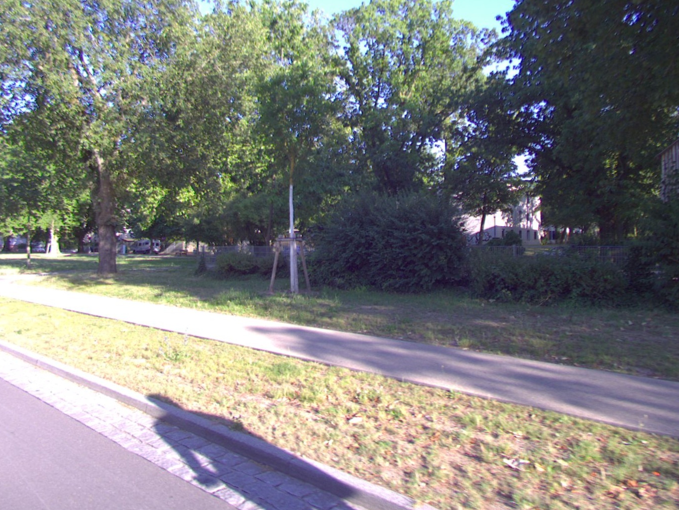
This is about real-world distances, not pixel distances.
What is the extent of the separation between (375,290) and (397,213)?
1.89m

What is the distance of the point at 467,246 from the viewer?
1165 cm

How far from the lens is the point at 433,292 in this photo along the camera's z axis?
11.2m

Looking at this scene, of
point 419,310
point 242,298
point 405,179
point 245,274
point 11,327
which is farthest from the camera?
point 405,179

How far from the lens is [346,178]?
19081 mm

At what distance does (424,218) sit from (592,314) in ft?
14.7

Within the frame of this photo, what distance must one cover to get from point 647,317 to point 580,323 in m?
1.21

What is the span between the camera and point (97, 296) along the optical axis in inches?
571

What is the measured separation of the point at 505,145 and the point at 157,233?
141 ft

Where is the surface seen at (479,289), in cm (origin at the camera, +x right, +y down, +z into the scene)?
(289, 70, 1029)

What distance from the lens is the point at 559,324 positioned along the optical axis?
286 inches

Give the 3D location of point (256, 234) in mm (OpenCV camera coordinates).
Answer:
(-5618, -1359, 33569)

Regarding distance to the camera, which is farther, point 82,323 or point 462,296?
point 462,296

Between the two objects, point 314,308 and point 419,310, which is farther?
point 314,308

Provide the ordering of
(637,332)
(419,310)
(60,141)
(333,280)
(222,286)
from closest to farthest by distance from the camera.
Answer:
(637,332) < (419,310) < (333,280) < (222,286) < (60,141)

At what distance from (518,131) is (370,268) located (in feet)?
63.9

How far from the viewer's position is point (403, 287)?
454 inches

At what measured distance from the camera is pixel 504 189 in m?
52.3

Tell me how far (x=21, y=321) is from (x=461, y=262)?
9359mm

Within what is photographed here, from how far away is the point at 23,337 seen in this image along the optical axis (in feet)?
28.2

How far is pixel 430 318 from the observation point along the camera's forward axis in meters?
8.25

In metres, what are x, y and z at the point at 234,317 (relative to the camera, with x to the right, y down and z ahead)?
(-2.04, 1.18, 9.76)

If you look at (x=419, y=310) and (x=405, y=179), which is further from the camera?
(x=405, y=179)
